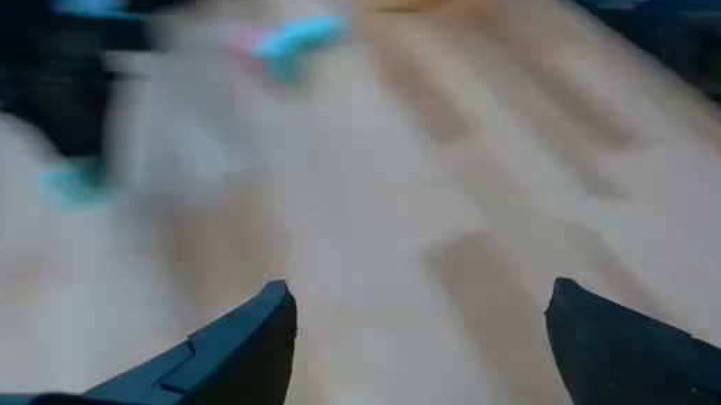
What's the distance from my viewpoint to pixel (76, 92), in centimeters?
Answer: 30.3 cm.
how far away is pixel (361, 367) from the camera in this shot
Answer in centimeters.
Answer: 25.4 cm.
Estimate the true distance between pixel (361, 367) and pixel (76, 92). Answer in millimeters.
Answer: 253 mm.
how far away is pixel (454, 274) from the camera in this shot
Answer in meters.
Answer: 0.276 m.
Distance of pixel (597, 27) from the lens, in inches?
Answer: 14.9 in.
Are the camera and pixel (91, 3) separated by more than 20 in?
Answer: No.
